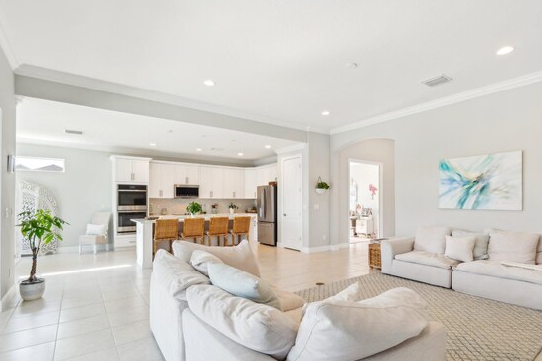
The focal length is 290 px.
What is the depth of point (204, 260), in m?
2.29
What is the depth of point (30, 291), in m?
3.50
